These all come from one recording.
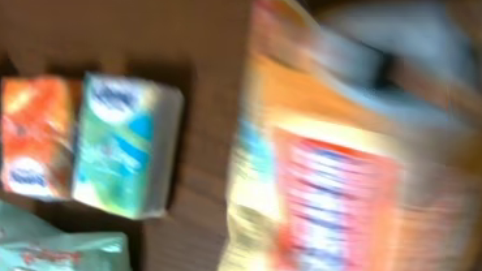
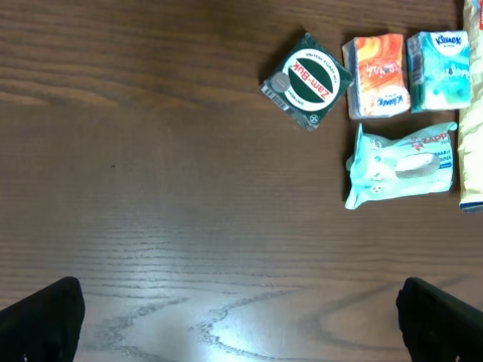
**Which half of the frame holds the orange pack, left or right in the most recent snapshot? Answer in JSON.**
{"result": "right"}

